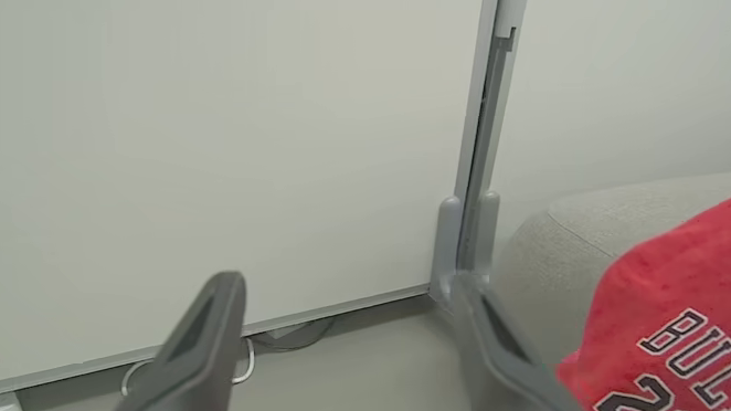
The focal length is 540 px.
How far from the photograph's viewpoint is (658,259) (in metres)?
0.208

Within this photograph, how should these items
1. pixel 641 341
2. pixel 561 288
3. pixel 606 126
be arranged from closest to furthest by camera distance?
1. pixel 641 341
2. pixel 561 288
3. pixel 606 126

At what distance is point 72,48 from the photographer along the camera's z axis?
0.569 m

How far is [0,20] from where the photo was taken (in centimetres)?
53.2

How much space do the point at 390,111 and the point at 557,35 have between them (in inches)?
11.54

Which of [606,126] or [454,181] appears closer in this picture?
[454,181]

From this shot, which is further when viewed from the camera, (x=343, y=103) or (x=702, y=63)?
(x=702, y=63)

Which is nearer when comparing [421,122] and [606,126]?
[421,122]

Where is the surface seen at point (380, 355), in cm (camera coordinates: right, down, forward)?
(2.6, 24.7, 86.9)

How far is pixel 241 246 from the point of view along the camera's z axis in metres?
0.742

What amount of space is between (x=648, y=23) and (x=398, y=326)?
0.654m

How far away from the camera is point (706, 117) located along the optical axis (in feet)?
3.502

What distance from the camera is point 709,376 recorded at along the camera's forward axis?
0.177 meters

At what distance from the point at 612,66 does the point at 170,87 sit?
0.698 m

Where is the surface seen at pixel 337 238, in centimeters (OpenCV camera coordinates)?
(-4.1, 5.0, 80.8)

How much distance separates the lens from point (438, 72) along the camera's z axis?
0.773 m

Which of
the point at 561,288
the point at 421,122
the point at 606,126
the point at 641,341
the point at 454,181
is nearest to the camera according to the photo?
the point at 641,341

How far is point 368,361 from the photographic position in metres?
0.852

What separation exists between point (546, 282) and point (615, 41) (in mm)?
514

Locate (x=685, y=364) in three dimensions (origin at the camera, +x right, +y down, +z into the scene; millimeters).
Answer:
(111, 55, 181)

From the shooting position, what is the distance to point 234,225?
0.726m

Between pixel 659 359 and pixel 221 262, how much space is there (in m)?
0.629

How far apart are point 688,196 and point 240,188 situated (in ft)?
1.761
